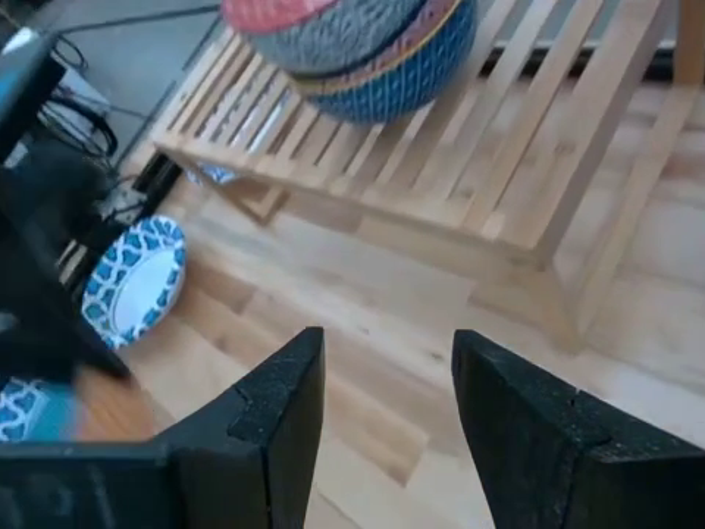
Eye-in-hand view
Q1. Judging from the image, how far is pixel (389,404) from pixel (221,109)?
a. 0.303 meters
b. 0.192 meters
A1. a.

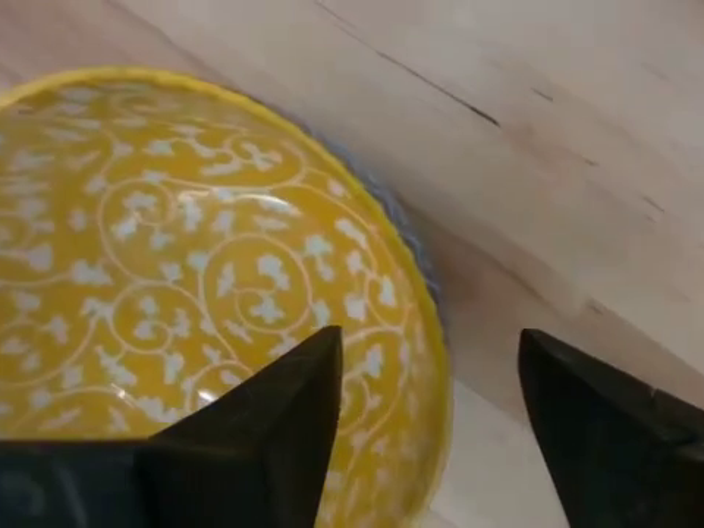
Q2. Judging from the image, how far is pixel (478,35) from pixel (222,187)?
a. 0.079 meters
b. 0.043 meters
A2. a.

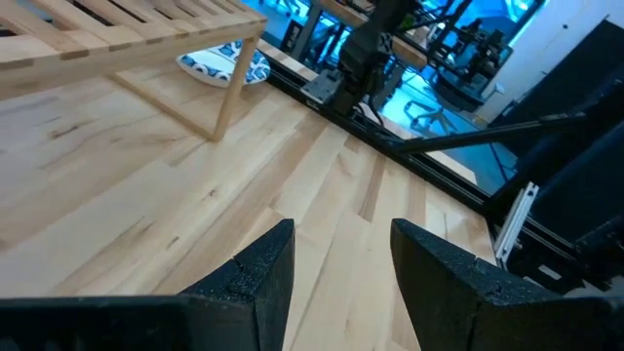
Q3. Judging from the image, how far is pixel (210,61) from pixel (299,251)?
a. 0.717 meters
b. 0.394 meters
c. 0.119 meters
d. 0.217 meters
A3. b.

